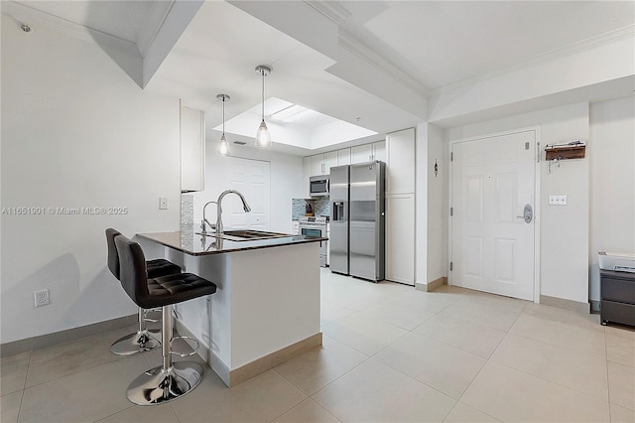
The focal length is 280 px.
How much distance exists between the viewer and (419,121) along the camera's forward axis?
3.71 m

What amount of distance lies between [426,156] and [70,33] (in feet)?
12.7

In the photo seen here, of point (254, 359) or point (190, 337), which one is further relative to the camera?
point (190, 337)

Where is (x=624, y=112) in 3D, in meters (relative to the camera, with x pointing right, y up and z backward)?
(3.16, 1.02, -2.87)

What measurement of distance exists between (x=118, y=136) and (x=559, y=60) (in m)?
4.32

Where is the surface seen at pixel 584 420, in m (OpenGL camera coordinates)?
(1.41, -1.10, -1.47)

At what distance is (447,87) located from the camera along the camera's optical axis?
137 inches

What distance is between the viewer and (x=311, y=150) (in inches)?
221

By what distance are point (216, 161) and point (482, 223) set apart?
4.27 metres

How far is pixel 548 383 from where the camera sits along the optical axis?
5.84ft

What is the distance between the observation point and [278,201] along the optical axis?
5.82 meters

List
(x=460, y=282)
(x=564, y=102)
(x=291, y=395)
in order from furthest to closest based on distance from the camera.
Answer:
(x=460, y=282) > (x=564, y=102) > (x=291, y=395)

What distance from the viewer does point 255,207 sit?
5445mm

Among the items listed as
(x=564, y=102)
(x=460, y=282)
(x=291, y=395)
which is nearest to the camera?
(x=291, y=395)

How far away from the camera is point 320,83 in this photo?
2641 mm

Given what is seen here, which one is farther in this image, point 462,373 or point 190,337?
point 190,337

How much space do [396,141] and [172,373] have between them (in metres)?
3.79

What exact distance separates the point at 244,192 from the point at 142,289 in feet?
12.6

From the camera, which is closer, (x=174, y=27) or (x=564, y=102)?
(x=174, y=27)

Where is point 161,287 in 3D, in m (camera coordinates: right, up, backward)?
(-0.98, -0.48, -1.75)

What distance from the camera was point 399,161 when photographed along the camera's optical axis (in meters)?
4.12

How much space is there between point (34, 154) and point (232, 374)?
89.9 inches

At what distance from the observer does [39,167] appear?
7.25 feet
